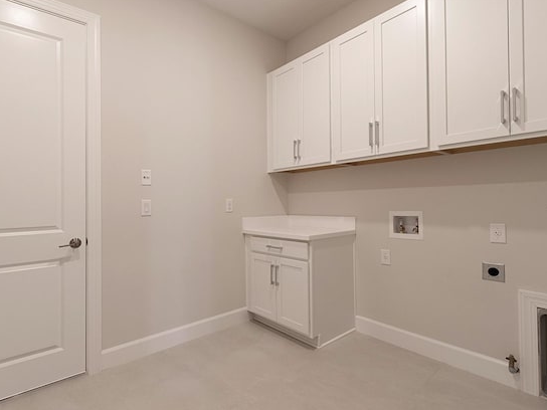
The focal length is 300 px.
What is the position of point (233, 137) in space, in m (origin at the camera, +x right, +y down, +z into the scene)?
(-0.38, -0.64, 2.87)

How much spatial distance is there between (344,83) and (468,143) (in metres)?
1.04

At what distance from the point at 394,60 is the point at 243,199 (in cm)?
168

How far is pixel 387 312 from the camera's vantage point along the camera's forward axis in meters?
2.51

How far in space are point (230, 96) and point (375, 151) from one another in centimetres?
144

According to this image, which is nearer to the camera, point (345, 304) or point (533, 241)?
point (533, 241)

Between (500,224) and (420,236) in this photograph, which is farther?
(420,236)

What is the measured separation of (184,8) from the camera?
8.29ft

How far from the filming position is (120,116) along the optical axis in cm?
217

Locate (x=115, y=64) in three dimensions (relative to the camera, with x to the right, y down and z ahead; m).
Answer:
(-1.14, -1.01, 2.15)

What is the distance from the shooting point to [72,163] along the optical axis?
77.3 inches

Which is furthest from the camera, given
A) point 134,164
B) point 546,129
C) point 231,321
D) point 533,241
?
point 231,321

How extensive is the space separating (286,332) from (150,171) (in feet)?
5.75

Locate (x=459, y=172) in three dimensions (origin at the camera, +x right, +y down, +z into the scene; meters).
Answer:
(1.27, -0.22, 2.12)

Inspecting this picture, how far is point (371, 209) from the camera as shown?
8.58 ft

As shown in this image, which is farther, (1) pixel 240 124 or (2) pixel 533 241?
(1) pixel 240 124

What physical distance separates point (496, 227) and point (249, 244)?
75.1 inches

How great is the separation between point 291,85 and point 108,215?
6.45 ft

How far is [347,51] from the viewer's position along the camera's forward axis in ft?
7.89

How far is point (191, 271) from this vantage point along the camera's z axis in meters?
2.56

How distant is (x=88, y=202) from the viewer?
2026mm

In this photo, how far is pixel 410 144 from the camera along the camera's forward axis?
2.04 m

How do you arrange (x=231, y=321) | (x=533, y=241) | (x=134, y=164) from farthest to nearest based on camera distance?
(x=231, y=321)
(x=134, y=164)
(x=533, y=241)
